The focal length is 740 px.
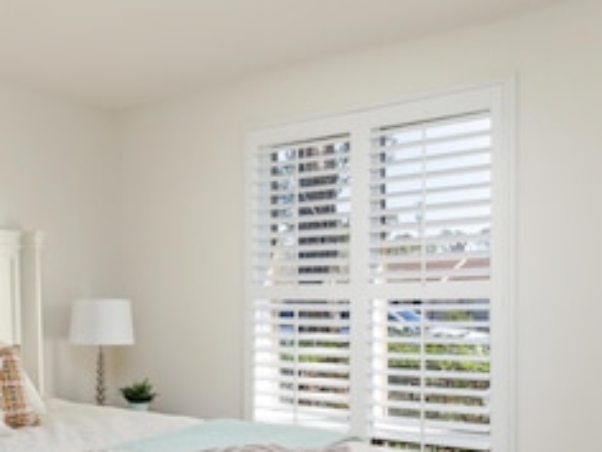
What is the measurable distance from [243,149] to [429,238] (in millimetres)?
1202

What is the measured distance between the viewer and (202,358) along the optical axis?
4.29 m

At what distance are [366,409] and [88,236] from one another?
6.58 ft

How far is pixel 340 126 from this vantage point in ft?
13.2

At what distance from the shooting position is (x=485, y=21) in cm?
375

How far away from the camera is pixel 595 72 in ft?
11.6

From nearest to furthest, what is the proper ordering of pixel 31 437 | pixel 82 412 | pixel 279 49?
pixel 31 437 → pixel 82 412 → pixel 279 49

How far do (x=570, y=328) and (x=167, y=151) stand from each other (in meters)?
2.44

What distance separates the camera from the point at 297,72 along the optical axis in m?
4.20

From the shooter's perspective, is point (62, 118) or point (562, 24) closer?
point (562, 24)

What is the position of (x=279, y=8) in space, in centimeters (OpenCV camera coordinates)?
(-13, -92, 345)

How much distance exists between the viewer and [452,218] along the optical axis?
369cm

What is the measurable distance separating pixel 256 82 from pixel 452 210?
1348 millimetres

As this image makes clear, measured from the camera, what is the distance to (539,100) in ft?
11.9

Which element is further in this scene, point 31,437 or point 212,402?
point 212,402

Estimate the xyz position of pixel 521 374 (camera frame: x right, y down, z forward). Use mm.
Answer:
(939, 672, 3497)

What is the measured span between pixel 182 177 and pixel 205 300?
76 cm

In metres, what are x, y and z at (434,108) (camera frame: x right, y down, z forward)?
(0.58, -0.52, 3.79)

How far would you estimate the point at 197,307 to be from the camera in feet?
14.3

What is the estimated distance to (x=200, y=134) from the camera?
4492 mm

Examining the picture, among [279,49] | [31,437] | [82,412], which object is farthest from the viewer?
[279,49]

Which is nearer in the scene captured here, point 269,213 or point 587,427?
point 587,427

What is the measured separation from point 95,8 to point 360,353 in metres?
2.03
